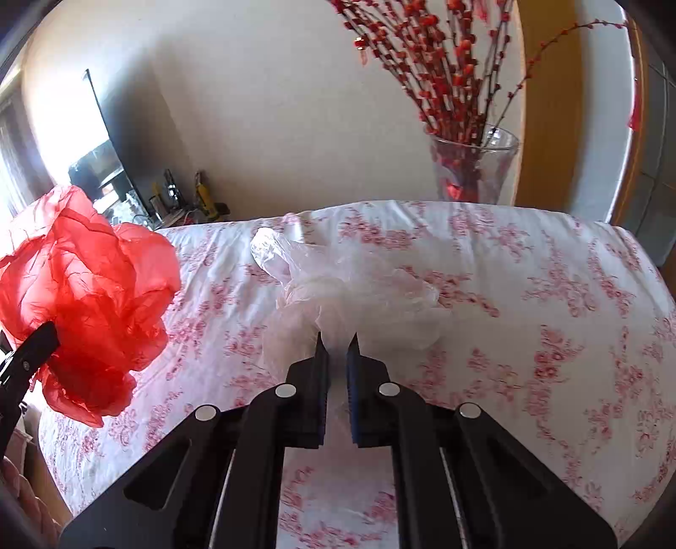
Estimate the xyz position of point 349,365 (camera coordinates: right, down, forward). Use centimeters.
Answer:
(0.5, 3.5, 9.5)

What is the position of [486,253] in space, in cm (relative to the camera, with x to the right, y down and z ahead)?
(11.0, -1.5, 17.0)

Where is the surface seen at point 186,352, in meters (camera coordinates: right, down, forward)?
(-0.114, 0.059, 0.168)

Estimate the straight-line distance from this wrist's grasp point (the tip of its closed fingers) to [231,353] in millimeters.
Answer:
82

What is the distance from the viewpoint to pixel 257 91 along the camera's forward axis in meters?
0.547

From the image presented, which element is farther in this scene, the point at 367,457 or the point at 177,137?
the point at 177,137

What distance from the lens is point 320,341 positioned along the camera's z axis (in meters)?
0.110

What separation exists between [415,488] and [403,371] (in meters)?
0.094

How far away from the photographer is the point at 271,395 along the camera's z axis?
0.075 meters

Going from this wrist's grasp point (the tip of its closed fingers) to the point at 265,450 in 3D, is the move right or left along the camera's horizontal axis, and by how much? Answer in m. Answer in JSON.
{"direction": "left", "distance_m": 0.019}

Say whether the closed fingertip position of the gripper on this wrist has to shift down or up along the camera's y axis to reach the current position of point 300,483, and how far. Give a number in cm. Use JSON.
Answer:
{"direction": "down", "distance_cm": 6.9}

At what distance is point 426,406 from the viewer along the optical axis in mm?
69

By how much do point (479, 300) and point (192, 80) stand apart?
2.934 ft

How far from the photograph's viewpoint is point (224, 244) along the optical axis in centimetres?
23.8

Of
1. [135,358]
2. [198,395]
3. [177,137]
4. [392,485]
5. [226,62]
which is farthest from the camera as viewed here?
[177,137]

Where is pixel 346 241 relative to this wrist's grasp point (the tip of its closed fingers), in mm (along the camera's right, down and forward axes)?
(6, -62, 71)

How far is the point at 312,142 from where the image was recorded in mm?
634

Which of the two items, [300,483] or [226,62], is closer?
[300,483]

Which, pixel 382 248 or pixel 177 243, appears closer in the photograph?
pixel 382 248

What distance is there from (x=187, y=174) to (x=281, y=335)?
3.244 feet

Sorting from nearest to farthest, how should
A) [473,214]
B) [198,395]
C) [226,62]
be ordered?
[198,395]
[473,214]
[226,62]

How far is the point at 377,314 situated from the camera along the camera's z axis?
0.118 meters

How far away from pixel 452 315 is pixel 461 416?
0.094 m

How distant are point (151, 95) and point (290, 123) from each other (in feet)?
1.950

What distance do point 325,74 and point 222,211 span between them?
640mm

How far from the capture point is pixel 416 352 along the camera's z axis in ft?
0.455

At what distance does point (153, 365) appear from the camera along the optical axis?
0.163m
